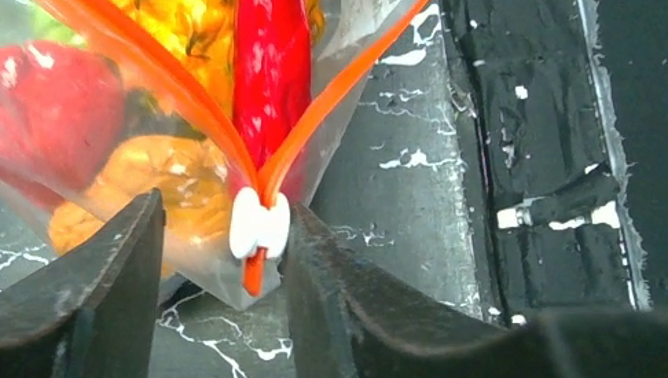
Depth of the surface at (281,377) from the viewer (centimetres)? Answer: 33.1
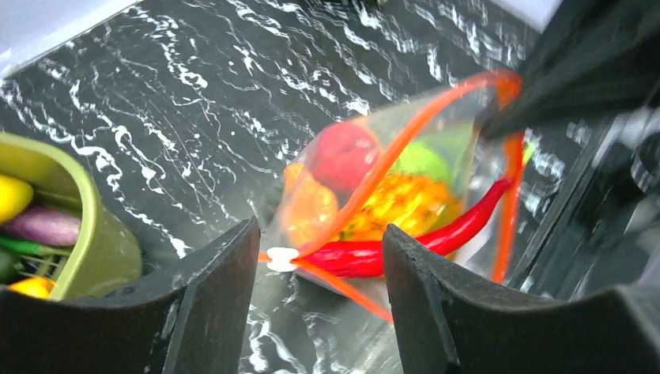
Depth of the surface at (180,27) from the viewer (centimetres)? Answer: 53.8
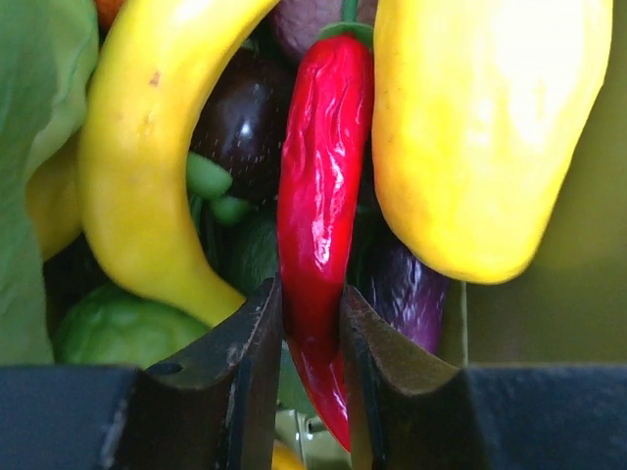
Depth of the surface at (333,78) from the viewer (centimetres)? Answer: 11.9
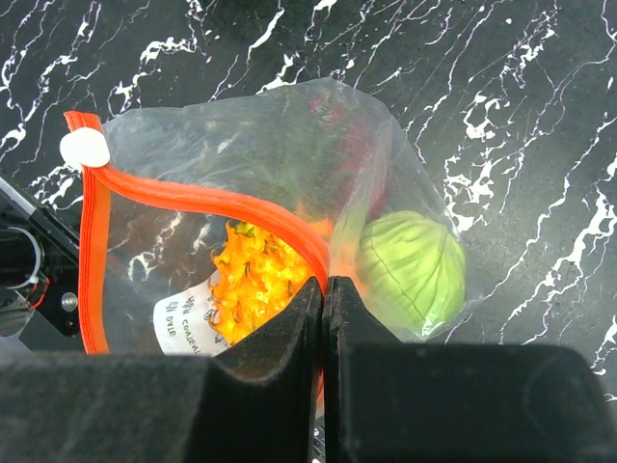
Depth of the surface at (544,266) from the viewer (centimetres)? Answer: 34.1
